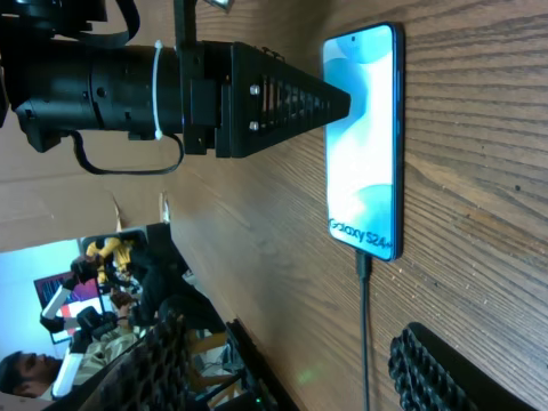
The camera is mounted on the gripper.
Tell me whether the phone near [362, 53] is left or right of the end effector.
Right
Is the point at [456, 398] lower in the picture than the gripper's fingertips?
Yes
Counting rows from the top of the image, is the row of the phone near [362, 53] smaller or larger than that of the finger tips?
Smaller
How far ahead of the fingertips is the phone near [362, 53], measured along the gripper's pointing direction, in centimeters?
19.5cm
